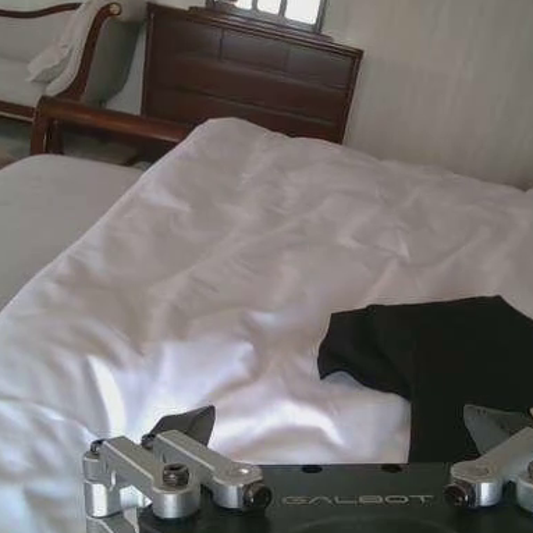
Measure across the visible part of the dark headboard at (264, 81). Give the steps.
Real span: about 113.3 cm
Edge pixels: (147, 56), (351, 101)
Apparent span = sqrt((351 - 147)^2 + (101 - 56)^2) = 209 px
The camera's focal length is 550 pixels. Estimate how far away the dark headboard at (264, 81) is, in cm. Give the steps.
Depth = focal length * real span / apparent span = 550 * 113.3 / 209 = 298.2 cm
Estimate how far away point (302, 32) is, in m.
3.022
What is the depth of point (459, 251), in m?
1.020
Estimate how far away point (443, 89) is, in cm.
349.8
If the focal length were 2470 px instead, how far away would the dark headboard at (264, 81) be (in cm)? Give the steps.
Depth = focal length * real span / apparent span = 2470 * 113.3 / 209 = 1339.0 cm
